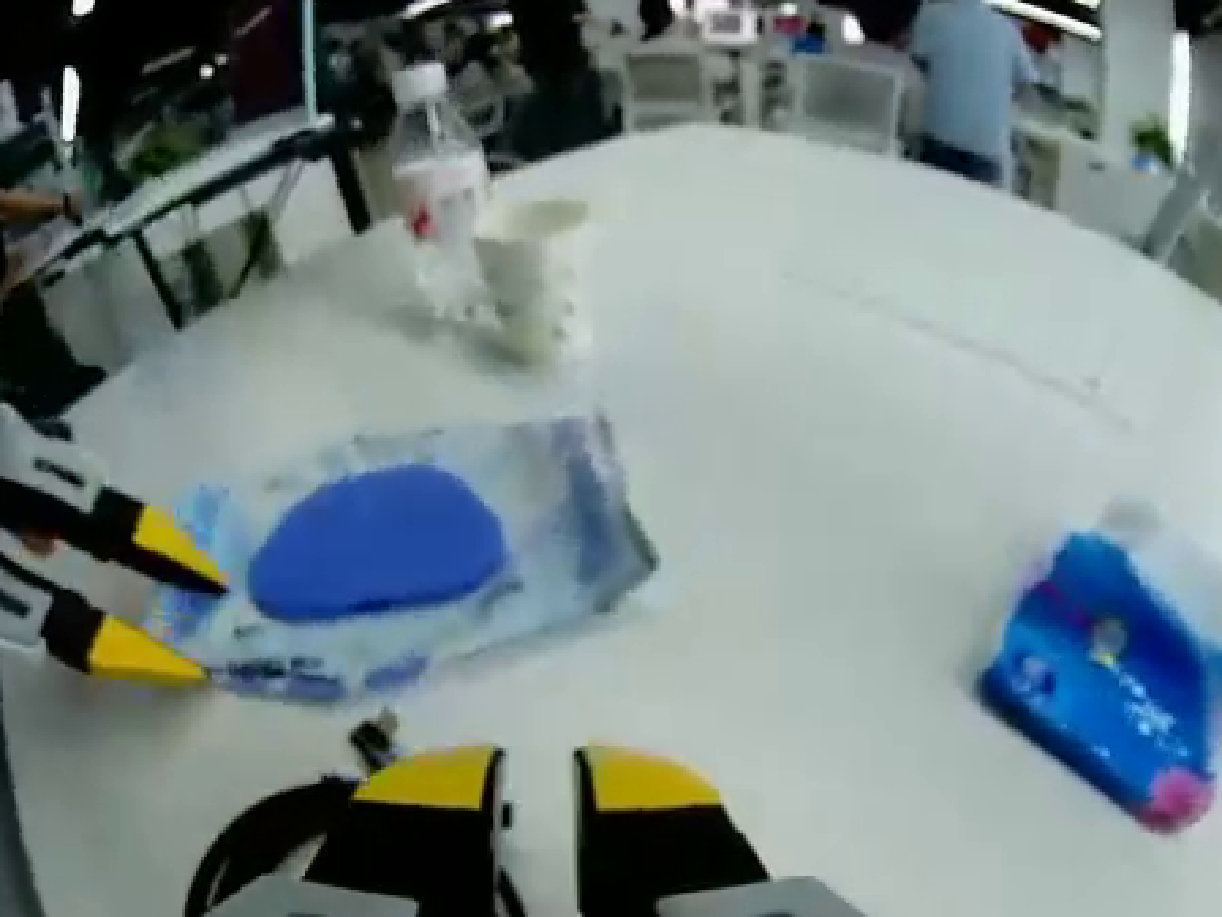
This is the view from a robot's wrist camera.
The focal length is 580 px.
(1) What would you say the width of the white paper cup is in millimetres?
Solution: Close to 52 mm.
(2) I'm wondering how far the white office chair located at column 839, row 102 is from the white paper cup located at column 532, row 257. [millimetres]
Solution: roughly 2405 mm
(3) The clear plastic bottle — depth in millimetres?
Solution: 306 mm from the camera.
